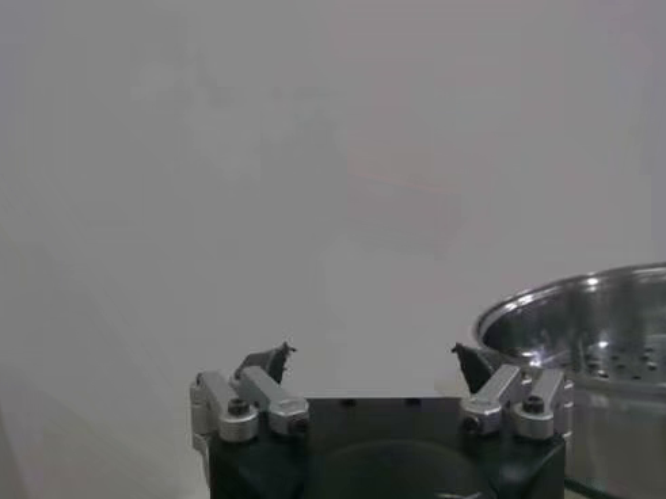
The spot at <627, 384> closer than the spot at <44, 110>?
Yes
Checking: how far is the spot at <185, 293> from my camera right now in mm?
606 mm
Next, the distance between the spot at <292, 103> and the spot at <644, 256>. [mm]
526 mm
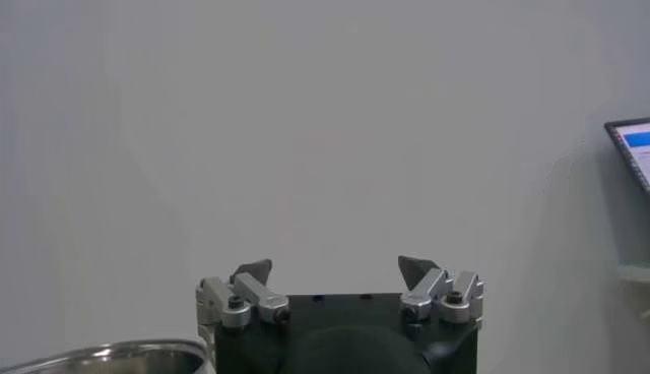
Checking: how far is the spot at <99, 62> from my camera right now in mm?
635 mm
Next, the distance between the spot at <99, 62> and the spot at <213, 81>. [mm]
231 mm
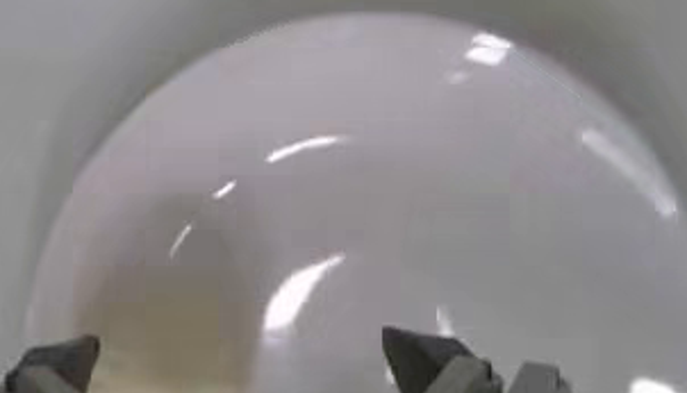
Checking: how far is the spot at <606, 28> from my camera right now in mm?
391 mm
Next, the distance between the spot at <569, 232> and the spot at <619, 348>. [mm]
61 mm
